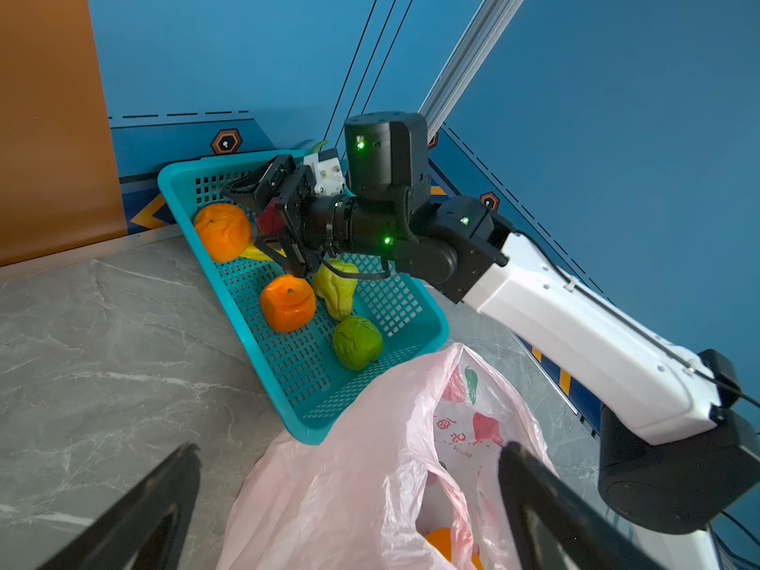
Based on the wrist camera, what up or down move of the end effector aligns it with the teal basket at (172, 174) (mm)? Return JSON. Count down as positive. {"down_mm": -21}
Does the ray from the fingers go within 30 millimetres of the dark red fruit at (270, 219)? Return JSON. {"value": false}
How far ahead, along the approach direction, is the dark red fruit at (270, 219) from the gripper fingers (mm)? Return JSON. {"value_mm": 263}
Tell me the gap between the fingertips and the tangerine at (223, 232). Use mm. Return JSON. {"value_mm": 379}
